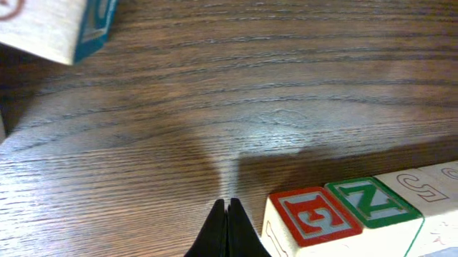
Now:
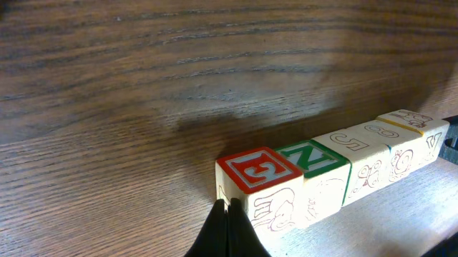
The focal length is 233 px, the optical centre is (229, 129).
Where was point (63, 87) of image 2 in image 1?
[150, 103]
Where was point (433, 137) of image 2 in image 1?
out of view
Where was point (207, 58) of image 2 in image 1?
[289, 84]
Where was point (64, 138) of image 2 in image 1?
[142, 150]
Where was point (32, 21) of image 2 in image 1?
[136, 40]
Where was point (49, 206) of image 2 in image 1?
[120, 208]
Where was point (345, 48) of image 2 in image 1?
[441, 81]
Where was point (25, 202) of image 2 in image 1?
[102, 201]
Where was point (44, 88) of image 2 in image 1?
[134, 103]
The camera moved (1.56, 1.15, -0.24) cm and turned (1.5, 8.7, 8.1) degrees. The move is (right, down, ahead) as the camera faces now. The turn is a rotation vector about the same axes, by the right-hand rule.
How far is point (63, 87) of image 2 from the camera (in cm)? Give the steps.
Match in image 1: (150, 103)
Lens distortion: small
With the camera's turn undone = (150, 103) rotated by (-1.5, -8.7, -8.1) degrees = (106, 122)
Parallax in x = 106 - 63 = 43 px
Pixels from centre = 106 - 229 = -123 px
Depth = (focal length · move right - pixels from centre · move ahead) / parallax = (233 · 1.56 - (-123) · (-0.24)) / 43 = (363.48 - 29.52) / 43 = 333.96 / 43 = 7.8 cm
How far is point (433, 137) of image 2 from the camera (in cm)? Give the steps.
Match in image 1: out of view, so can't triangulate
Estimated depth ≈ 14.3 cm
